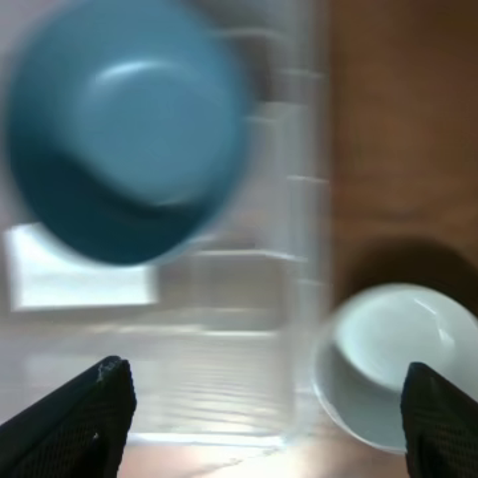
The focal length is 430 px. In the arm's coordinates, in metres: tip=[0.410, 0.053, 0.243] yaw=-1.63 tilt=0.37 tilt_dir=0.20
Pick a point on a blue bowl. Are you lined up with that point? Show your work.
Blue bowl: pixel (130, 98)
Where the gripper would land: (294, 260)
Error right in the image ≈ -0.125 m
Error up in the image ≈ 0.124 m
Image right, in the arm's axes = (cos(yaw), sin(yaw)) = (cos(-1.63), sin(-1.63)) = (-0.059, -0.998)
Image up, in the arm's axes = (-sin(yaw), cos(yaw)) = (0.998, -0.059)
Move = error right × image right + error up × image up = -0.125 × (-0.059, -0.998) + 0.124 × (0.998, -0.059) = (0.131, 0.117) m
Goal = tip + move = (0.410, 0.053) + (0.131, 0.117) = (0.541, 0.170) m
Length of the move = √(0.131² + 0.117²) = 0.176 m
Lined up (within 0.02 m)? 0.176 ≥ 0.02, so no
